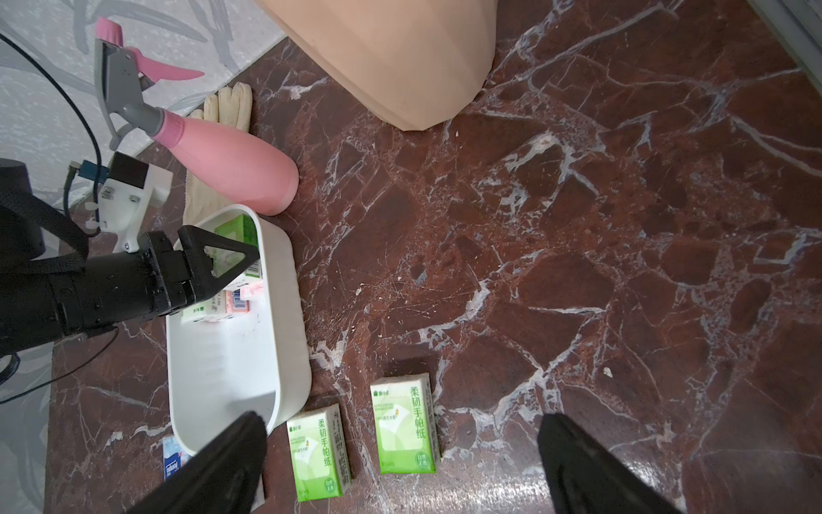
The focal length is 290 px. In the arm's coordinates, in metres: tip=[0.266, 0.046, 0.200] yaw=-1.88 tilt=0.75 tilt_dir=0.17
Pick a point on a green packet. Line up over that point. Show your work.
Green packet: pixel (400, 395)
Where the gripper would land: (485, 354)
Offset right in the picture ≈ -0.074 m
Offset up in the picture ≈ -0.034 m
Picture right, in the arm's axes = (cos(yaw), sin(yaw)) = (cos(-1.88), sin(-1.88)) = (-0.304, -0.953)
Picture up, in the arm's axes = (-sin(yaw), cos(yaw)) = (0.953, -0.304)
Move = offset right × picture right + offset up × picture up = -0.074 × (-0.304, -0.953) + (-0.034) × (0.953, -0.304) = (-0.010, 0.081) m
Target = tip + move = (0.266, 0.046) + (-0.010, 0.081) = (0.256, 0.127) m
Length of the move = √((-0.010)² + 0.081²) = 0.082 m
Lined up before moving (within 0.02 m)? 0.082 ≥ 0.02, so no
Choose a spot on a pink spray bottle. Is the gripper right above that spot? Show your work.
Pink spray bottle: pixel (244, 168)
Where the gripper would land: (485, 354)
Offset right in the picture ≈ -0.246 m
Offset up in the picture ≈ 0.186 m
Picture right, in the arm's axes = (cos(yaw), sin(yaw)) = (cos(-1.88), sin(-1.88)) = (-0.304, -0.953)
Picture up, in the arm's axes = (-sin(yaw), cos(yaw)) = (0.953, -0.304)
Move = offset right × picture right + offset up × picture up = -0.246 × (-0.304, -0.953) + 0.186 × (0.953, -0.304) = (0.252, 0.178) m
Target = tip + move = (0.266, 0.046) + (0.252, 0.178) = (0.518, 0.224) m
Length of the move = √(0.252² + 0.178²) = 0.309 m
Lined up (within 0.02 m)? 0.309 ≥ 0.02, so no
